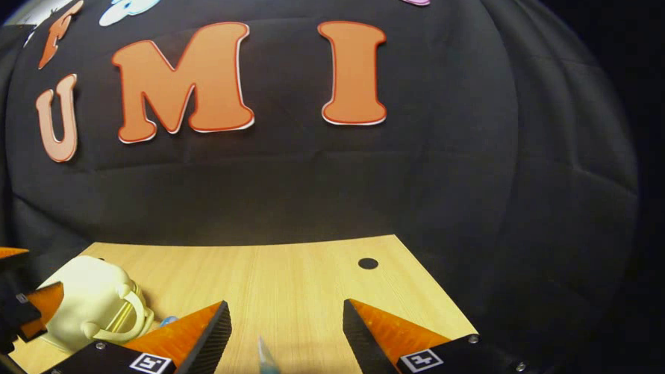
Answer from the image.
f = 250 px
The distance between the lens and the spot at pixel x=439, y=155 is 632mm.
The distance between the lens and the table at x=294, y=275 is 523mm.
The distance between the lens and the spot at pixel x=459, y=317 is 372mm.
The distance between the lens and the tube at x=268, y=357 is 288mm.
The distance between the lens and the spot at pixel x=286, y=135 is 525mm.
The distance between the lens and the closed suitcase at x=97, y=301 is 190mm.
